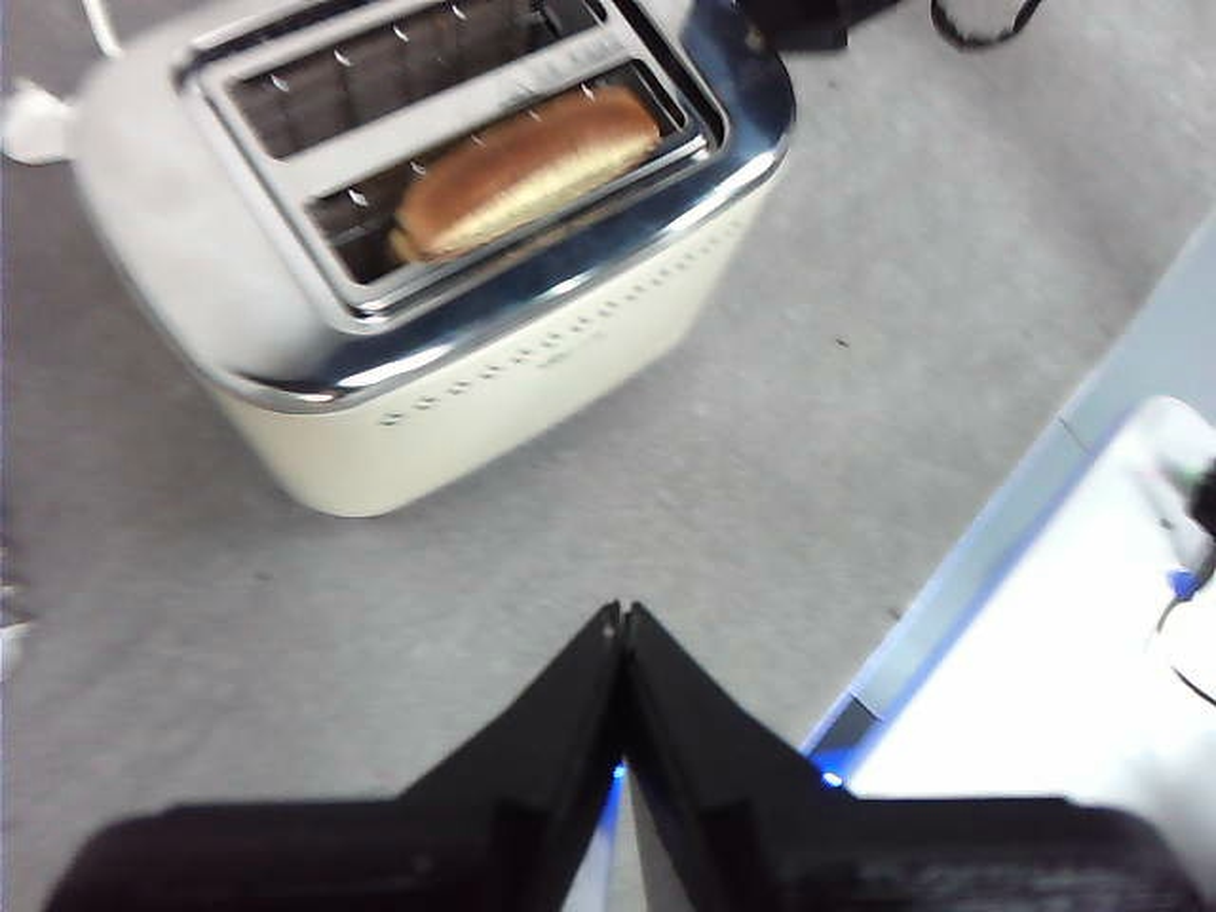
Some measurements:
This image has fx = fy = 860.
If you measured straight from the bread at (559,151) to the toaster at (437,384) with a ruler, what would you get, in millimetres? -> My estimate is 90 millimetres.
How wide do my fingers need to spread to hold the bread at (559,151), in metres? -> Probably around 0.035 metres.
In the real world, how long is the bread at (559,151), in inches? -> I'd guess 4.0 inches.
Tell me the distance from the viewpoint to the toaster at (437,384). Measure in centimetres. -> About 30.3 centimetres.
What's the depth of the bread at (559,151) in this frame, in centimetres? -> That's 29.4 centimetres.
